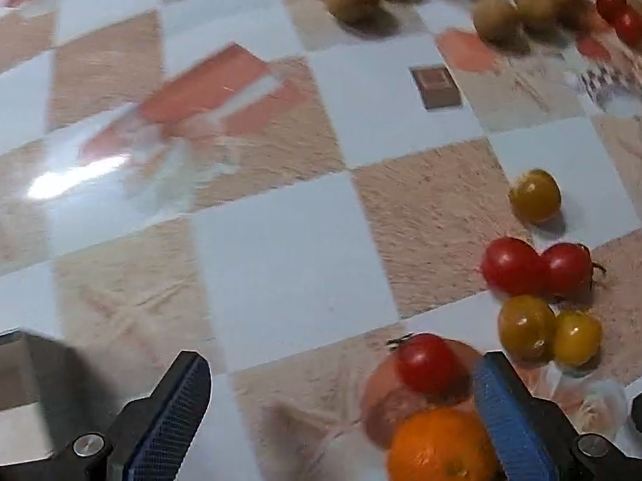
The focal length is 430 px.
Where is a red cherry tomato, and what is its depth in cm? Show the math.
Pixel: (511, 267)
Edge pixels: (513, 237), (513, 296)
Apparent size = 296 - 237 = 59 px
Real size: about 2.1 cm
Distance = focal length * real size / apparent size = 430 * 2.1 / 59 = 15.3 cm
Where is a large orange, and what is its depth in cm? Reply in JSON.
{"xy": [440, 455], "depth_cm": 11.8}
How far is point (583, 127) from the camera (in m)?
0.191
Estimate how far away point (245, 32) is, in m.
0.194
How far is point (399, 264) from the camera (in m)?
0.164
